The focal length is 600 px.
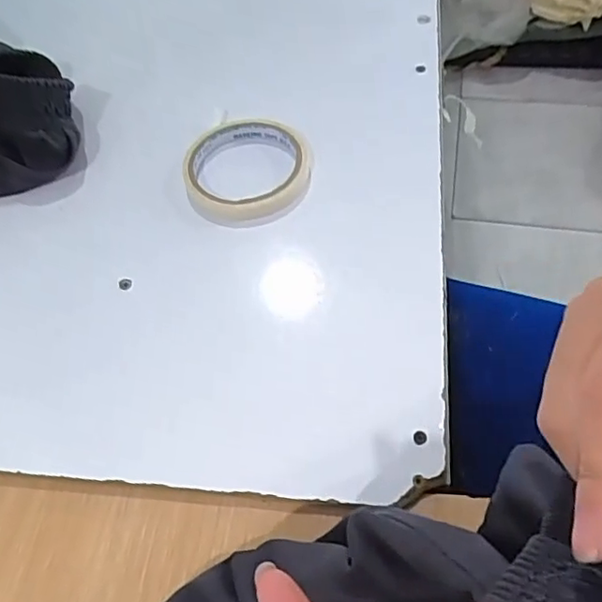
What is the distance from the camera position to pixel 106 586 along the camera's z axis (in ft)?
1.055

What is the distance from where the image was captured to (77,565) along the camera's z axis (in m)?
0.329

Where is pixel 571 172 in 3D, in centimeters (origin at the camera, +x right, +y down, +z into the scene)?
(65.6, -31.2, 145.3)

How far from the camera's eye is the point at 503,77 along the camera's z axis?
5.151ft

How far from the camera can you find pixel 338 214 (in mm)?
817

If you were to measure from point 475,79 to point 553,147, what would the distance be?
0.925 ft

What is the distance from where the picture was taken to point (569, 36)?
59.17 inches

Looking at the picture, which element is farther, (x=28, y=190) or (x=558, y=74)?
(x=558, y=74)

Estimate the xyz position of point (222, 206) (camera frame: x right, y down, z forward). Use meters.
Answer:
(-0.055, -0.067, 0.424)

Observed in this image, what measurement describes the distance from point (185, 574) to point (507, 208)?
1.226 meters

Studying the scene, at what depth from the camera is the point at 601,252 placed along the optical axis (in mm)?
1299

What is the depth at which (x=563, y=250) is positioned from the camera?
131.1cm

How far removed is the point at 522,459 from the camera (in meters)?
0.281

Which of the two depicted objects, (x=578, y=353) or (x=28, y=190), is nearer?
(x=578, y=353)

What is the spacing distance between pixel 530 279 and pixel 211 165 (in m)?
0.995

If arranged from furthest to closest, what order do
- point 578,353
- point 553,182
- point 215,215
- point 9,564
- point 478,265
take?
point 553,182, point 478,265, point 215,215, point 9,564, point 578,353

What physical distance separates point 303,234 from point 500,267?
0.640 m

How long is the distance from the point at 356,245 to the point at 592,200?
2.674 feet

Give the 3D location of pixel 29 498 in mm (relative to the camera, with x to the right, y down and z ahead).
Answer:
(-158, 115, 349)

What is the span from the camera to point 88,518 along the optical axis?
34.1 centimetres

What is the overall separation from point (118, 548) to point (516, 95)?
153.8 cm

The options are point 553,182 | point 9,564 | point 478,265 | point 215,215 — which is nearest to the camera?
point 9,564

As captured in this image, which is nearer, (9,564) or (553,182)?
(9,564)
